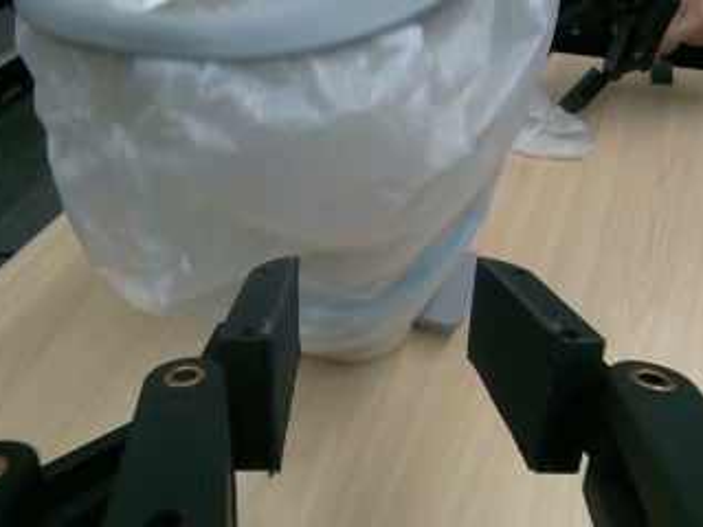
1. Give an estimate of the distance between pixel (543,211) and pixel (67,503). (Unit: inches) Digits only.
16.7
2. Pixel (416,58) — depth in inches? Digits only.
6.3
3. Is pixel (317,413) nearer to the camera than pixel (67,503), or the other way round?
pixel (67,503)
